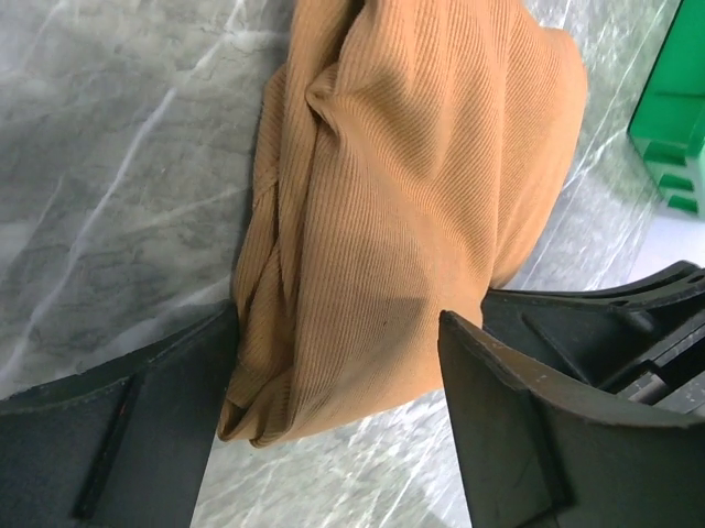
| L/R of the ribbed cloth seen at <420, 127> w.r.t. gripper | right |
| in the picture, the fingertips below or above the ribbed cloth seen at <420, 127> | below |
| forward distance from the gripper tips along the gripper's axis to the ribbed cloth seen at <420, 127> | 0.037m |
